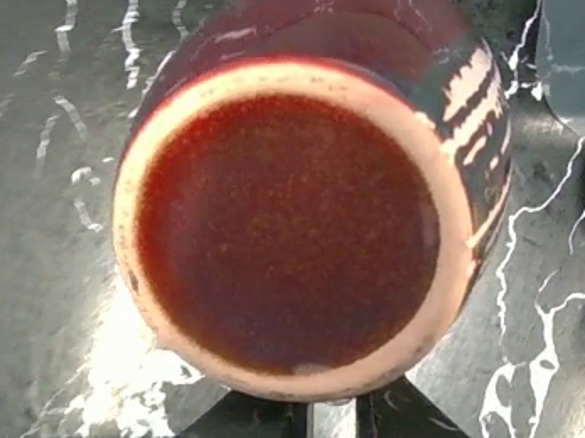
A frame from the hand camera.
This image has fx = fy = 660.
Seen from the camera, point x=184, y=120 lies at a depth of 7.4 cm.
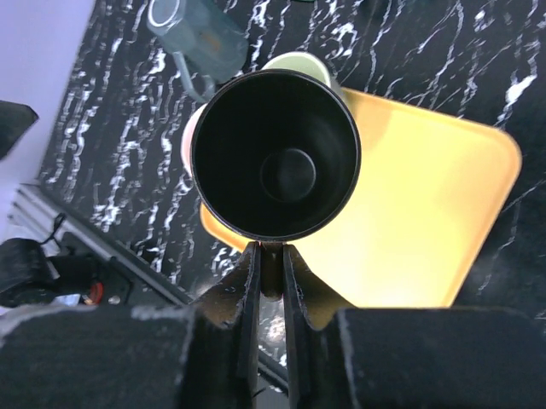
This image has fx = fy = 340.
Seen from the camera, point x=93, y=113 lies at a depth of 59.8 cm.
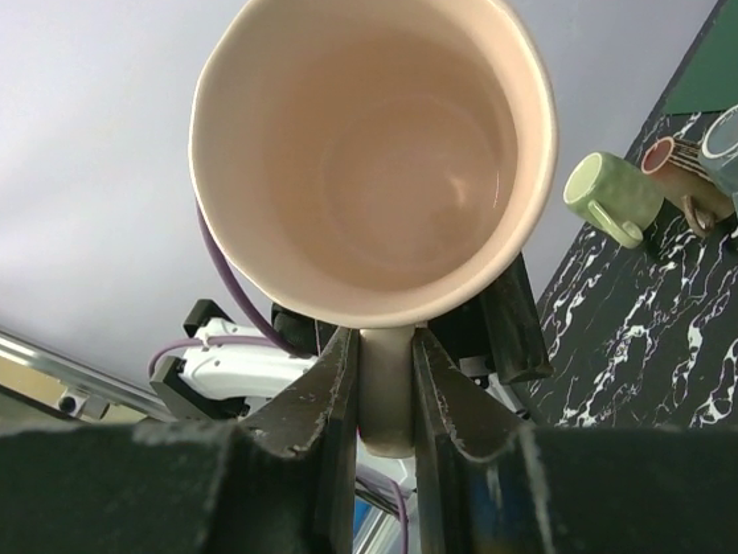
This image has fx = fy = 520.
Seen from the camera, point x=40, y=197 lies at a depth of 76.4 cm.
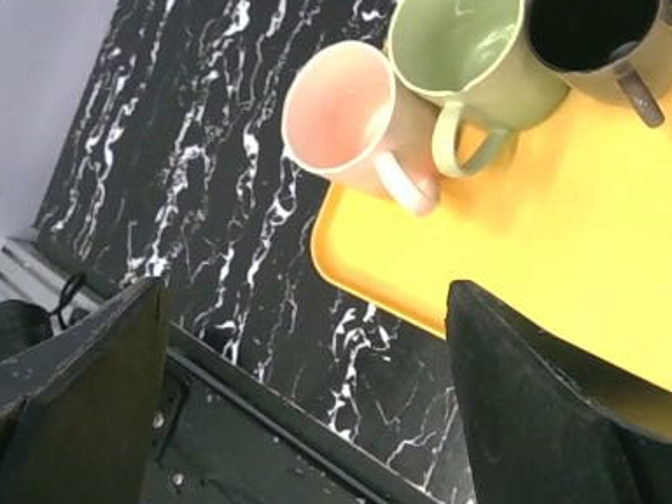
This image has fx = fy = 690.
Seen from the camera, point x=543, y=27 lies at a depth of 35.9 cm.
